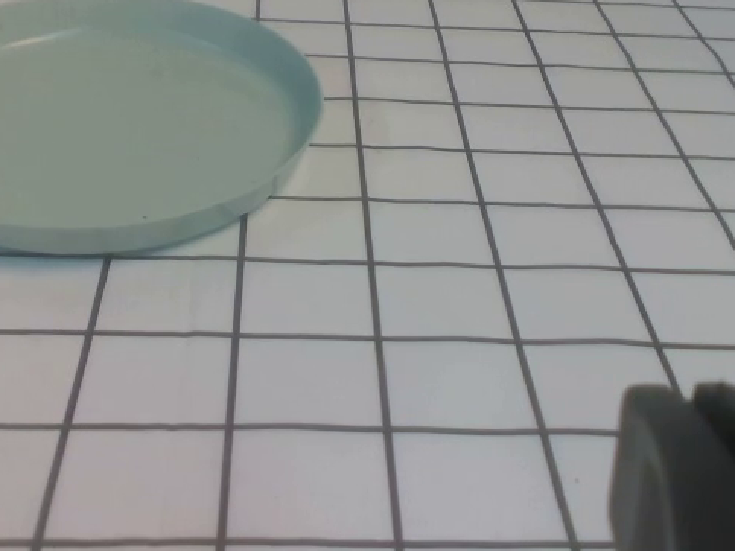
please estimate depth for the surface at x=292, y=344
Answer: 32.3 centimetres or so.
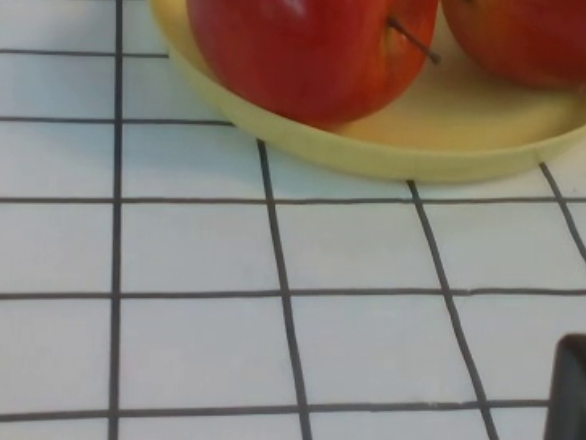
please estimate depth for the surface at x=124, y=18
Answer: 37.8 centimetres or so.
